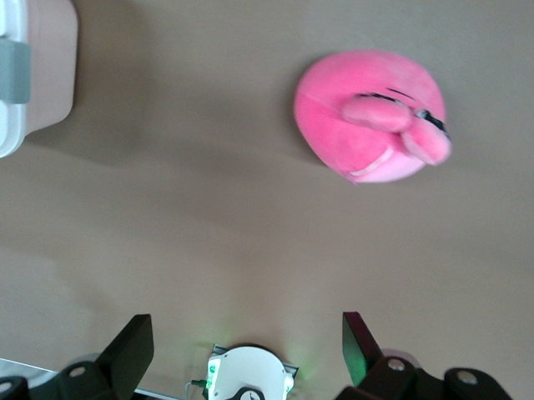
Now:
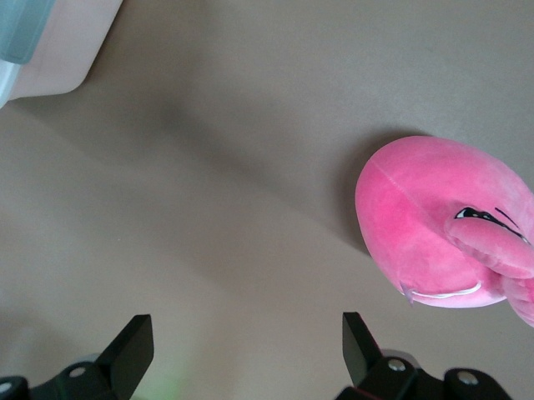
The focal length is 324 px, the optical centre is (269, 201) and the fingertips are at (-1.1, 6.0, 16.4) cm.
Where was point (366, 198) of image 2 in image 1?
[299, 117]
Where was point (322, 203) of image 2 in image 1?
[280, 136]
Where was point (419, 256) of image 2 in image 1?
[343, 144]
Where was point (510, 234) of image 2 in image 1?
[379, 100]
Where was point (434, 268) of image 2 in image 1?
[356, 148]
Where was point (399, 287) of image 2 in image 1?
[344, 175]
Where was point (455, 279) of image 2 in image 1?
[372, 151]
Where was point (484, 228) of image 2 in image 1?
[361, 102]
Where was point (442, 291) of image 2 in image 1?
[368, 163]
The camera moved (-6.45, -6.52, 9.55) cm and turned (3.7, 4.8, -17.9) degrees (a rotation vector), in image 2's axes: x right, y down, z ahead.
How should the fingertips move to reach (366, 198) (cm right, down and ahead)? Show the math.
Match in image 1: (299, 117)
Lens distortion: small
Without the rotation = (299, 117) rotated by (-3.7, -4.8, 17.9) degrees = (293, 148)
Disparity in x = 293 − 366 = -73 px
Pixels from centre = 293 − 269 = 24 px
Depth = (focal length × move right − pixels from centre × move ahead) / disparity = (324 × (-6.45) − 24 × 9.55) / (-73) = (-2089.8 − 229.2) / (-73) = -2319 / (-73) = 31.8 cm
Right of the camera = (x − centre x) × depth / focal length = (366 − 269) × 31.8 / 324 = 9.5 cm
Down from the camera = (y − centre y) × depth / focal length = (198 − 201) × 31.8 / 324 = -0.3 cm
Offset = (right, down, depth) − fingertips = (9.5, -0.3, 31.8) − (-1.1, 6.0, 16.4) = (10.6, -6.3, 15.4) cm
Is that point where the fingertips would close? no
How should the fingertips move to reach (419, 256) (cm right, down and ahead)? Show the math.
Match in image 1: (343, 144)
Lens distortion: small
Without the rotation = (343, 144) rotated by (-3.7, -4.8, 17.9) degrees = (325, 186)
Disparity in x = 325 − 419 = -94 px
Pixels from centre = 325 − 269 = 56 px
Depth = (focal length × move right − pixels from centre × move ahead) / disparity = (324 × (-6.45) − 56 × 9.55) / (-94) = (-2089.8 − 534.8) / (-94) = -2624.6 / (-94) = 27.9 cm
Right of the camera = (x − centre x) × depth / focal length = (419 − 269) × 27.9 / 324 = 12.9 cm
Down from the camera = (y − centre y) × depth / focal length = (256 − 201) × 27.9 / 324 = 4.7 cm
Offset = (right, down, depth) − fingertips = (12.9, 4.7, 27.9) − (-1.1, 6.0, 16.4) = (14.0, -1.3, 11.5) cm
Is that point where the fingertips would close? no
